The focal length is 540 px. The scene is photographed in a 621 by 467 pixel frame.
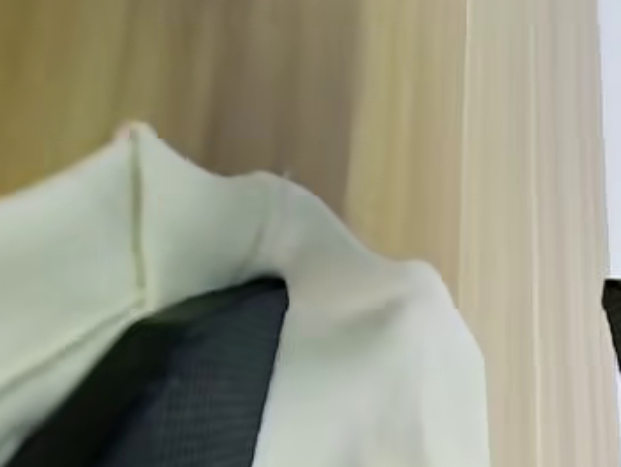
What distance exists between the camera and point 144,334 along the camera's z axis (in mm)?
68

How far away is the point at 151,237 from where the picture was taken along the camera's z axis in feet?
0.279

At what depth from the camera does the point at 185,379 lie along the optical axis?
0.064 metres

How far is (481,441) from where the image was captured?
14.0 centimetres

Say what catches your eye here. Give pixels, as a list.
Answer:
- cloth [84,368]
